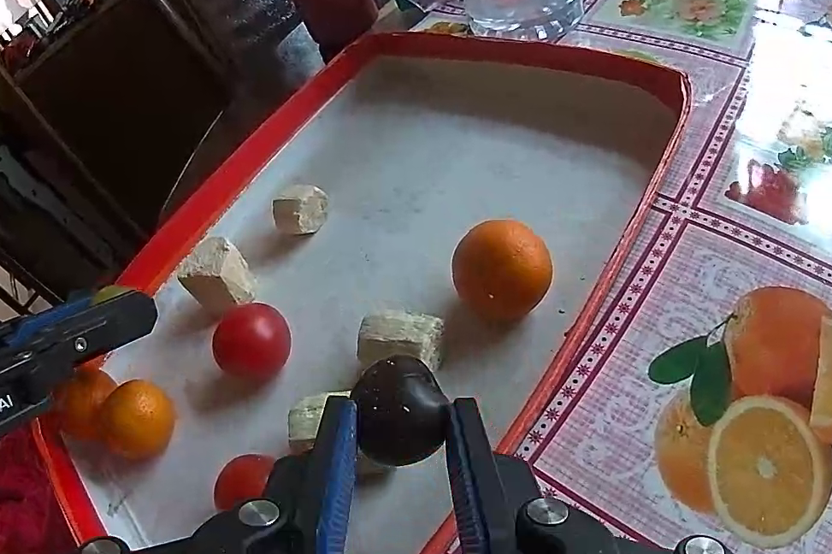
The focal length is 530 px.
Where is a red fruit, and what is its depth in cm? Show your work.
Pixel: (250, 341)
Opposite edges: (239, 379), (264, 303)
Apparent span = √((264 − 239)² + (379 − 303)²) = 80 px
Actual span ≈ 3.1 cm
Distance = focal length × actual span ÷ apparent span = 530 × 3.1 ÷ 80 = 20.5 cm
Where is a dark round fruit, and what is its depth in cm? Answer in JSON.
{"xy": [396, 410], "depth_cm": 12.3}
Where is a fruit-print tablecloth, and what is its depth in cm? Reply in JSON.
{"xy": [811, 167], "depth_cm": 17.5}
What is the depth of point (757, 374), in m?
0.142
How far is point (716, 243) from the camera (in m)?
0.176
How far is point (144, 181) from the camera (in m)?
1.128
